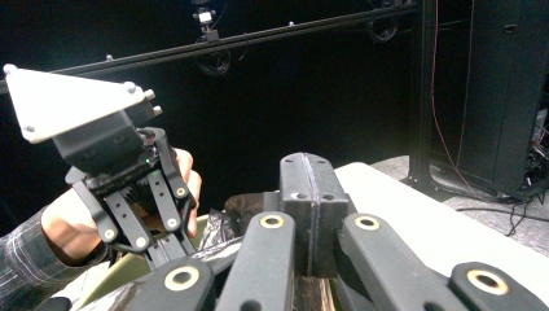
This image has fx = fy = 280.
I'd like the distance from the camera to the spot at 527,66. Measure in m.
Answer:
I'd estimate 1.199 m.
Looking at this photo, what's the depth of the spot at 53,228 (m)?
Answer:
Somewhere near 0.267 m.
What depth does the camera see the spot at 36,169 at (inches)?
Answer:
Somewhere near 42.9 in.
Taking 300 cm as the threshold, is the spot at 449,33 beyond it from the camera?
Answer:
No.
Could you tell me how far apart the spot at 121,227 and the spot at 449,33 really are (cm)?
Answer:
~161.2 cm
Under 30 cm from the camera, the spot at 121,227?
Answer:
Yes.
